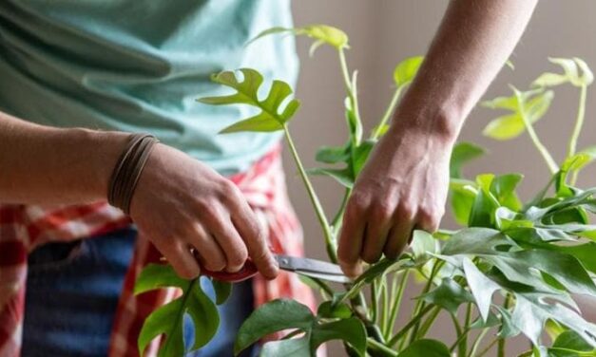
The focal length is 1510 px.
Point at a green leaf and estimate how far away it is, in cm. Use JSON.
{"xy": [252, 99], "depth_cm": 130.8}
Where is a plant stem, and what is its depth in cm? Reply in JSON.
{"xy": [314, 199], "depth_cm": 131.9}
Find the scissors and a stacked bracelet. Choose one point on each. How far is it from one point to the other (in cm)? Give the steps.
Scissors: pixel (284, 265), depth ≈ 128.9 cm
Stacked bracelet: pixel (129, 170), depth ≈ 124.9 cm
Difference in the image plane ≈ 15.1 cm
Depth difference = 128.9 - 124.9 = 4.0 cm
Total distance = sqrt(difference in the image plane^2 + depth difference^2) = sqrt(15.1^2 + 4.0^2) = 15.6 cm
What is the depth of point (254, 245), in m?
1.255
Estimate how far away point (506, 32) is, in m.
1.301
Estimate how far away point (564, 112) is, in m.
1.736
